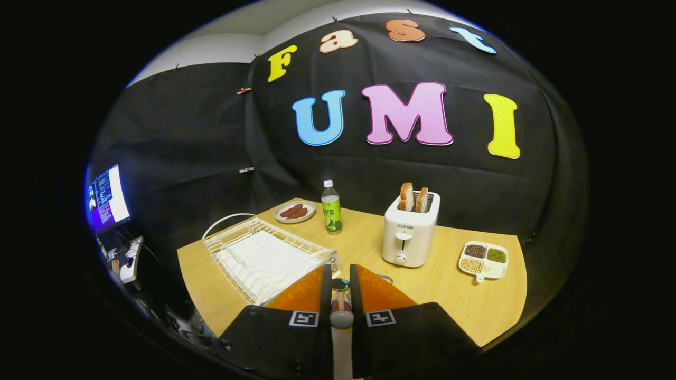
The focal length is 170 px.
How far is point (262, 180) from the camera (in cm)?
109.0
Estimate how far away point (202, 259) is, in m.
0.431
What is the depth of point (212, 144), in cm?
82.9
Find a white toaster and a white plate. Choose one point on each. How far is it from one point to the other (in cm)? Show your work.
White toaster: pixel (409, 226), depth ≈ 34.4 cm
White plate: pixel (289, 205), depth ≈ 83.4 cm
Offset in the image plane ≈ 40.7 cm
Depth offset = 83.4 − 34.4 = 49.0 cm
Distance = √(offset in the image plane² + depth offset²) = √(40.7² + 49.0²) = 63.7 cm
